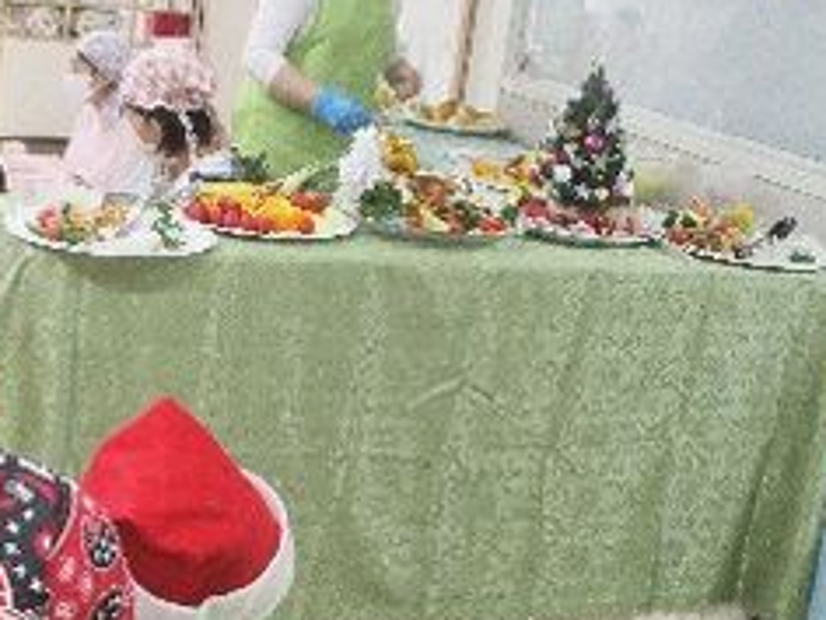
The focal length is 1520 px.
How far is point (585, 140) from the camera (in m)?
3.79
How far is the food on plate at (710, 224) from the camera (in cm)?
377.8
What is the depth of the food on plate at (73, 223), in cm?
322.7
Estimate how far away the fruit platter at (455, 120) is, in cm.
494.7
